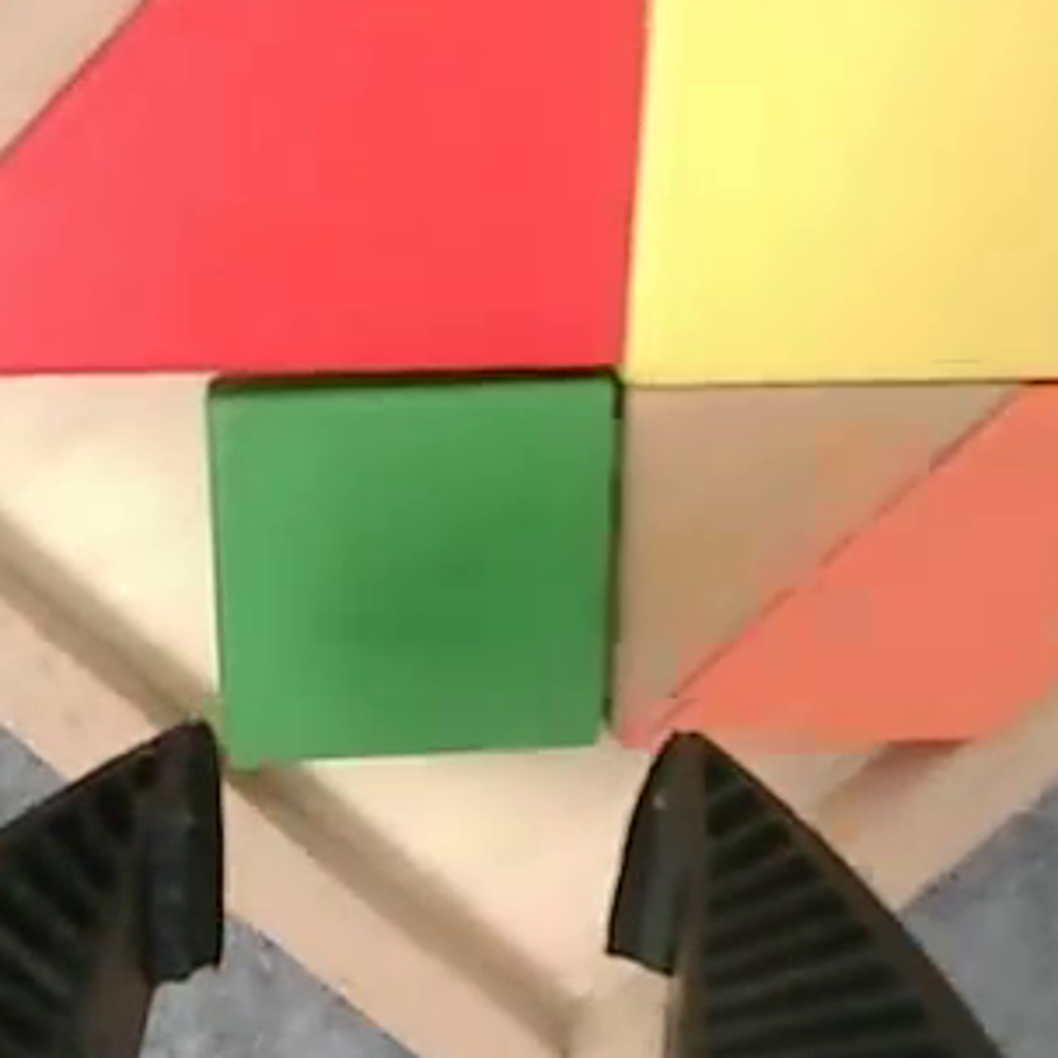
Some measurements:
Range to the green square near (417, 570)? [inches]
approx. 5.6 inches
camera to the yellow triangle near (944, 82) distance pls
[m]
approx. 0.129 metres
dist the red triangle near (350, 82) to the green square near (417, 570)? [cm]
approx. 4.3 centimetres
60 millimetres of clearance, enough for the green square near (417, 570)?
yes
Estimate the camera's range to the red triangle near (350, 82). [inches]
approx. 5.0 inches
